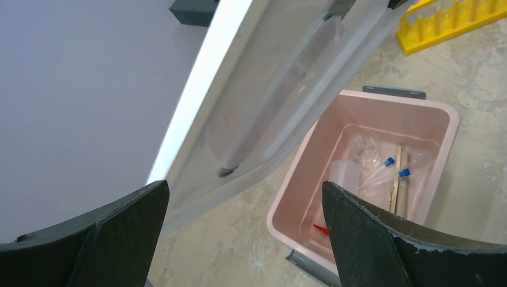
fingertip approach offset of the smooth pink plastic bin at pixel (414, 124): 9.5 inches
lateral correction for the lid at pixel (286, 50): Right
sideways offset of the smooth pink plastic bin at pixel (414, 124) from fingertips: Right 11.0 inches
